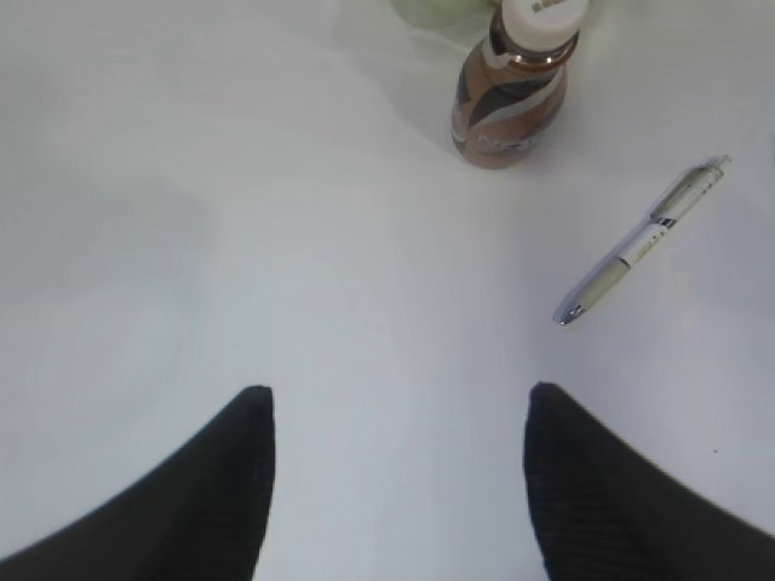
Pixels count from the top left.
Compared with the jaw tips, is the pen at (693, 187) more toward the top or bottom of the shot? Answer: Top
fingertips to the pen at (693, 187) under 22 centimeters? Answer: No
